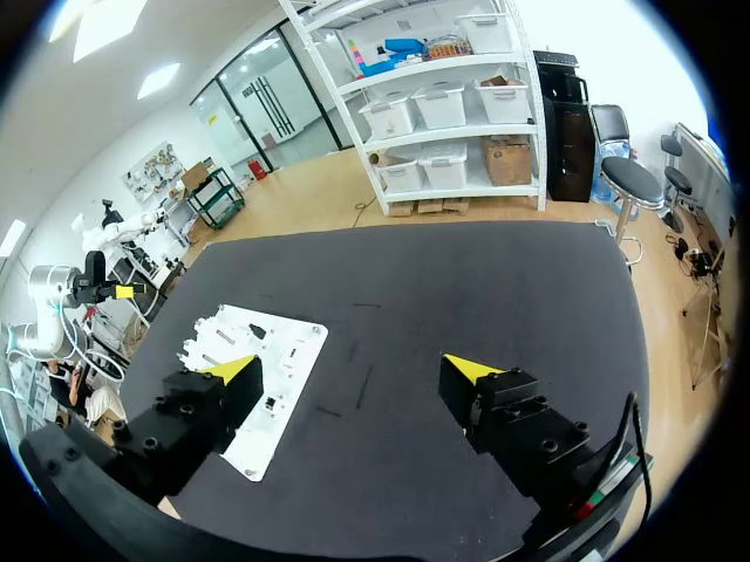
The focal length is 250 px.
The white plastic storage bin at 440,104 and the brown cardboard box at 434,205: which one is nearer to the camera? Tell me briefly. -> Going with the white plastic storage bin.
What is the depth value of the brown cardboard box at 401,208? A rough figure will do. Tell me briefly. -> Depth: 162 centimetres.
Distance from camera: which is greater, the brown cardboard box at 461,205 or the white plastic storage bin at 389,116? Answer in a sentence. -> It's the brown cardboard box.
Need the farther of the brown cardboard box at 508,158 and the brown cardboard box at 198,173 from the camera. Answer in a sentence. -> The brown cardboard box at 198,173 is further.
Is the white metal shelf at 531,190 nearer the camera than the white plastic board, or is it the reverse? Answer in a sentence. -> The closer one is the white plastic board.
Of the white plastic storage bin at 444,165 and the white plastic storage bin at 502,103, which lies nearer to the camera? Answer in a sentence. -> That would be the white plastic storage bin at 502,103.
